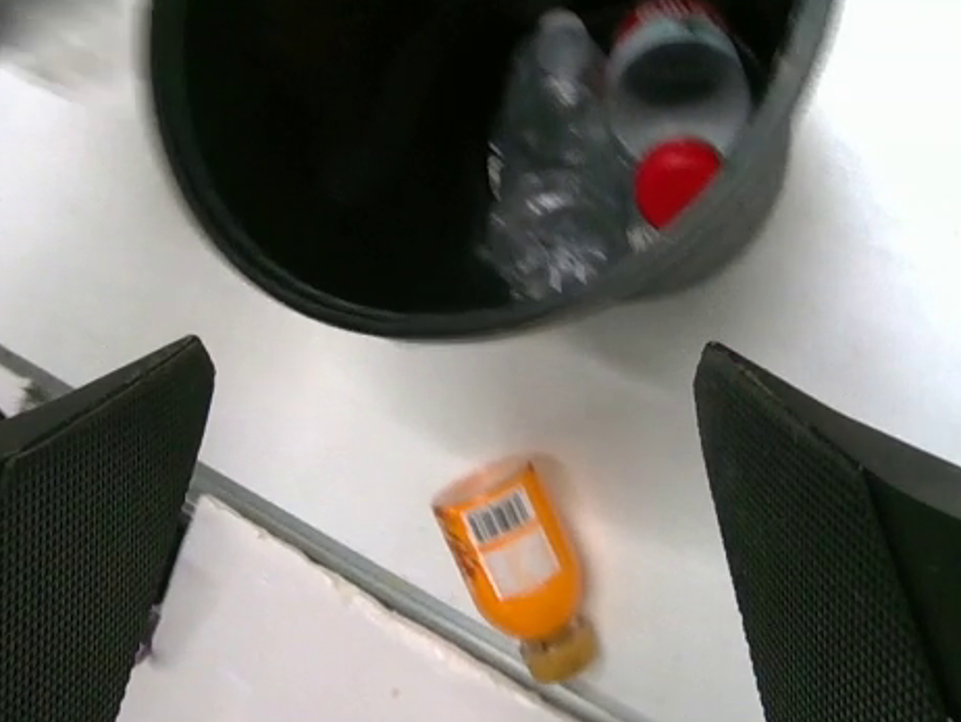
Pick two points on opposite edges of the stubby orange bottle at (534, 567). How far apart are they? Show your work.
Actual size ~ 6.1 cm
Opposite edges: (473, 597), (574, 549)
Apparent size = sqrt((574 - 473)**2 + (597 - 549)**2) = 112 px
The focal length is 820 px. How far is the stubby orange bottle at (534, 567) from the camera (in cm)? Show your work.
Distance from the camera = focal length * actual size / apparent size = 820 * 6.1 / 112 = 44.7 cm
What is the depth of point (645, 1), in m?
0.447
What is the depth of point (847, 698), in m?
0.086
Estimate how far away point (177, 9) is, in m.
0.298
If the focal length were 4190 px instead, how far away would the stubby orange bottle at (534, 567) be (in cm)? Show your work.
Distance from the camera = focal length * actual size / apparent size = 4190 * 6.1 / 112 = 228.2 cm
